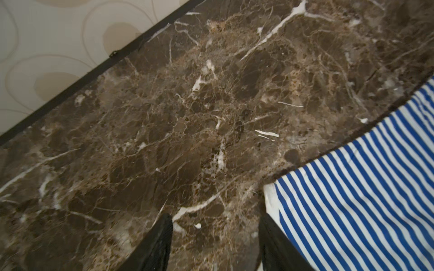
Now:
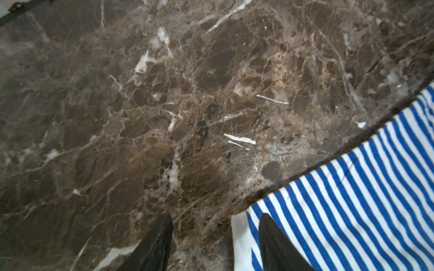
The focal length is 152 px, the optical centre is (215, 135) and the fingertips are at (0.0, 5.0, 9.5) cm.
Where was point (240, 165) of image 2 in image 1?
[267, 152]
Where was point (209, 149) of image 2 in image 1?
[245, 140]
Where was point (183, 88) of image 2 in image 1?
[225, 100]
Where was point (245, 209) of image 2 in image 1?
[273, 182]
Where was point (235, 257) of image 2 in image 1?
[267, 215]
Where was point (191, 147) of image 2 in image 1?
[231, 140]
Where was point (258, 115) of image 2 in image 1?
[280, 116]
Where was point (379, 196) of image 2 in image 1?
[381, 175]
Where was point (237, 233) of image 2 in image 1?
[268, 197]
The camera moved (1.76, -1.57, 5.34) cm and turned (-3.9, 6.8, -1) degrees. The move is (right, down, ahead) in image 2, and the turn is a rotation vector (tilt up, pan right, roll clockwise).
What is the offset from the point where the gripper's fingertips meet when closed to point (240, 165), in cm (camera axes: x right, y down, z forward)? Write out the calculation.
In image 1: (267, 152)
Lens distortion: small
Without the rotation = (267, 152) rotated by (3.9, -6.8, 1) degrees = (247, 142)
Shift in y = 142 - 165 = -23 px
Pixels from centre = 142 - 135 = 7 px
Depth = (focal length × move down - pixels from centre × move ahead) / shift = (152 × (-1.57) - 7 × 5.34) / (-23) = (-238.64 - 37.38) / (-23) = -276.02 / (-23) = 12.0 cm
Right of the camera ≈ 2.0 cm
Down from the camera ≈ 2.2 cm
Offset = (right, down, depth) - fingertips = (2.0, 2.2, 12.0) - (0.0, 5.0, 9.5) = (2.0, -2.8, 2.5) cm
Is that point where the fingertips would close? no
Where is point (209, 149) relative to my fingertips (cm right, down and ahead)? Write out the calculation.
In image 1: (245, 140)
Lens distortion: small
Without the rotation = (245, 140) rotated by (3.9, -6.8, 1) degrees = (227, 130)
Shift in y = 130 - 149 = -19 px
Pixels from centre = 130 - 135 = -5 px
Depth = (focal length × move down - pixels from centre × move ahead) / shift = (152 × (-1.57) - (-5) × 5.34) / (-19) = (-238.64 - (-26.7)) / (-19) = -211.94 / (-19) = 11.2 cm
Right of the camera = (x - centre x) × depth / focal length = (209 - 215) × 11.2 / 152 = -0.4 cm
Down from the camera = (y - centre y) × depth / focal length = (149 - 135) × 11.2 / 152 = 1.0 cm
Offset = (right, down, depth) - fingertips = (-0.4, 1.0, 11.2) - (0.0, 5.0, 9.5) = (-0.4, -4.0, 1.7) cm
Is that point where the fingertips would close? no
